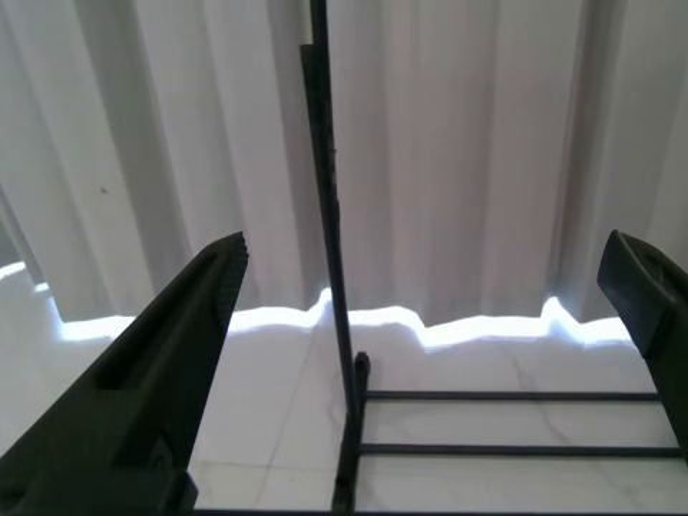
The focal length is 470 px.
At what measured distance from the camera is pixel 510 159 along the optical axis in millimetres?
1022

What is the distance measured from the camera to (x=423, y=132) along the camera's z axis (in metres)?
1.033

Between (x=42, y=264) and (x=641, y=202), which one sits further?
(x=42, y=264)

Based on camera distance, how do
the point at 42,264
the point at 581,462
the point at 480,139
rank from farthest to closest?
the point at 42,264
the point at 480,139
the point at 581,462

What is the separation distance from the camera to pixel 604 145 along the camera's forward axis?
0.964 m

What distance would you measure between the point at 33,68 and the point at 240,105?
0.447 metres

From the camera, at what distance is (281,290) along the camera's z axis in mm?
1312

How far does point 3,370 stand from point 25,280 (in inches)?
16.17

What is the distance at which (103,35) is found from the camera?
1.042m

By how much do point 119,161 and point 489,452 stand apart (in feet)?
3.478

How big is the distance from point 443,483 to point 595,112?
2.694 feet

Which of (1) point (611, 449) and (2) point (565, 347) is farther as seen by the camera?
(2) point (565, 347)

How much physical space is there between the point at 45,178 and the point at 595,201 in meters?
1.322

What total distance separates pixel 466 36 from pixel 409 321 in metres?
0.701

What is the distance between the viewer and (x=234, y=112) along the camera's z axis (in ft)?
3.580

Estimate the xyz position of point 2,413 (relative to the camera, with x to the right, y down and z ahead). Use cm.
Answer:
(-76.2, 34.9, 111.2)

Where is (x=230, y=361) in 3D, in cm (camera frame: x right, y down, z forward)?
(-27.8, 25.7, 118.0)

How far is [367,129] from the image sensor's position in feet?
3.519

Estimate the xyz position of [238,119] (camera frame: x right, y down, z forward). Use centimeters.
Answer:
(-23.9, -31.6, 109.9)

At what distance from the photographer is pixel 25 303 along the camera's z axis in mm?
1452

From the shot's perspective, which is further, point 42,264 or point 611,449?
point 42,264

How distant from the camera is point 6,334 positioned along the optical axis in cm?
134.2

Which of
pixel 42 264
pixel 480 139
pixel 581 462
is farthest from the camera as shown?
pixel 42 264
